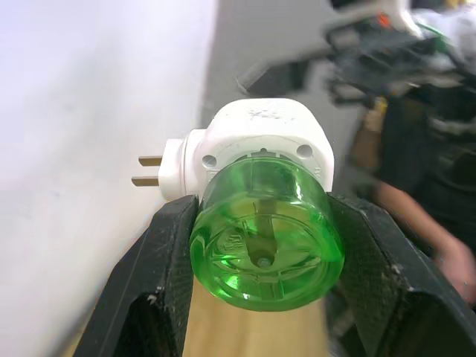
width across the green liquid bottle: 4.0 cm
